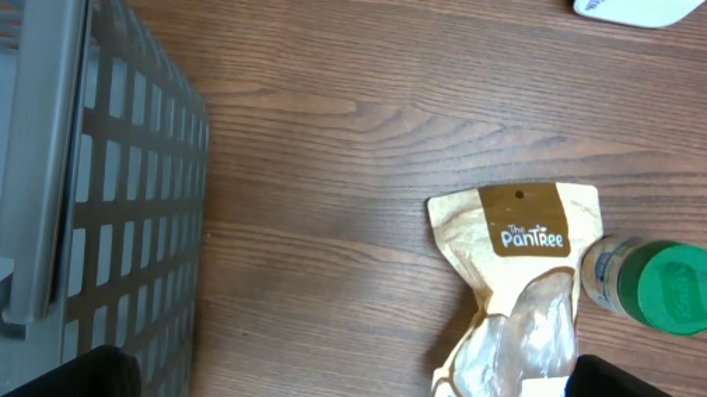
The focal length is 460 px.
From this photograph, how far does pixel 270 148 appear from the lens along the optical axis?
1.336ft

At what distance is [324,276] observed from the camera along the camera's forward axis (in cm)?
40.6

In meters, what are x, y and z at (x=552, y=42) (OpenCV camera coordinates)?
(0.176, -0.138, 0.408)

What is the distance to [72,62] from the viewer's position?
0.129m

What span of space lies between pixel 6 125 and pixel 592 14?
1.708 feet

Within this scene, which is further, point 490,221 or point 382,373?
point 382,373

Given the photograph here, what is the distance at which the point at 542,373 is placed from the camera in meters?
0.367

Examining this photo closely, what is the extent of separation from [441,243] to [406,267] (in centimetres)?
4.3

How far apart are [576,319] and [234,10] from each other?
1.314 ft

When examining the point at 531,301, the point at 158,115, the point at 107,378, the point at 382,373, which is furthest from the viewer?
the point at 382,373

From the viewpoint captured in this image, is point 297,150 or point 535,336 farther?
point 297,150

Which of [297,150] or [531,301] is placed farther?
[297,150]

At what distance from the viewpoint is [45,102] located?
0.126m

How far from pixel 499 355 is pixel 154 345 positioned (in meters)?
0.255

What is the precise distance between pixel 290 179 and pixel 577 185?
253mm

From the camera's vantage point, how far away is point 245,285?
406mm

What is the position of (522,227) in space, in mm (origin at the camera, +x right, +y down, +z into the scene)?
(137, 23, 367)

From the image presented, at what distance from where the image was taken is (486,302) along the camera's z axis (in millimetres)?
350

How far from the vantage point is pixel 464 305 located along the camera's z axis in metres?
0.405

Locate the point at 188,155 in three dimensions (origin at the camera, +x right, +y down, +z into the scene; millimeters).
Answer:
(-118, -30, 325)

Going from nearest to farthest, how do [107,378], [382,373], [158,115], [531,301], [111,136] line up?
[107,378]
[111,136]
[158,115]
[531,301]
[382,373]

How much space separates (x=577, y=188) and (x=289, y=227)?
25.6 centimetres

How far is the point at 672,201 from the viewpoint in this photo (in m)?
0.406
